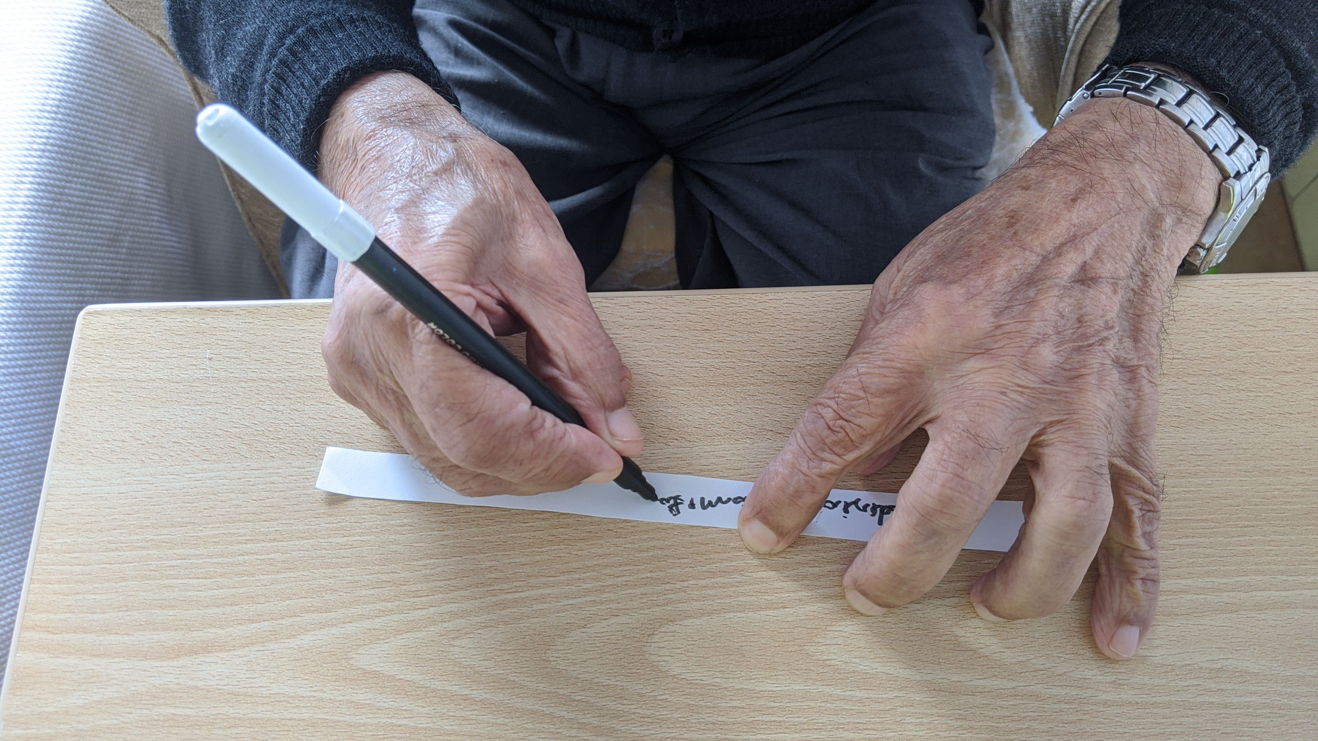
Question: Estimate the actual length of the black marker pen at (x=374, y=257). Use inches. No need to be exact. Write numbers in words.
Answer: Five inches

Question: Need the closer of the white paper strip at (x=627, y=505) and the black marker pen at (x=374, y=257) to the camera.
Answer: The black marker pen

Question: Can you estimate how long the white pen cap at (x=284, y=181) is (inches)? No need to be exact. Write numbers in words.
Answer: Two inches

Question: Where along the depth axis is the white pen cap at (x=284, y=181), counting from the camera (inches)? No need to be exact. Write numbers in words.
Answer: Seven inches

